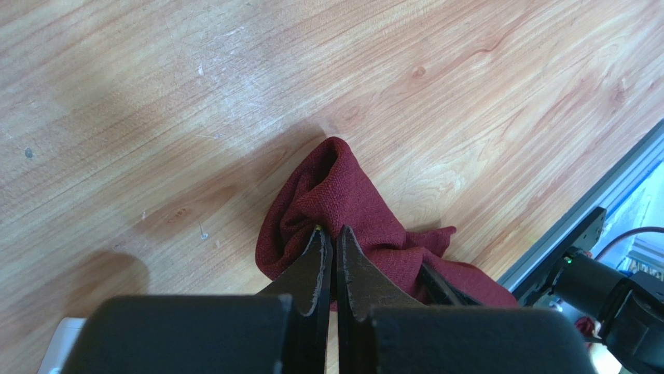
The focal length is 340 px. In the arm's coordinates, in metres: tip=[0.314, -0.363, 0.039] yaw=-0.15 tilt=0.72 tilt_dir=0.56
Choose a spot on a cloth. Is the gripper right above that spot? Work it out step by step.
Cloth: pixel (328, 196)
Going straight down, the gripper lands at: (305, 208)
Error right in the picture ≈ -0.001 m
Error up in the picture ≈ 0.017 m
Picture right, in the arm's axes = (cos(yaw), sin(yaw)) = (cos(-0.15), sin(-0.15)) = (0.989, -0.149)
Picture up, in the arm's axes = (-sin(yaw), cos(yaw)) = (0.149, 0.989)
Move = error right × picture right + error up × picture up = -0.001 × (0.989, -0.149) + 0.017 × (0.149, 0.989) = (0.002, 0.017) m
Goal = tip + move = (0.314, -0.363) + (0.002, 0.017) = (0.316, -0.346) m
Distance to move = √(0.002² + 0.017²) = 0.017 m
Lined up (within 0.02 m)? 0.017 < 0.02, so yes
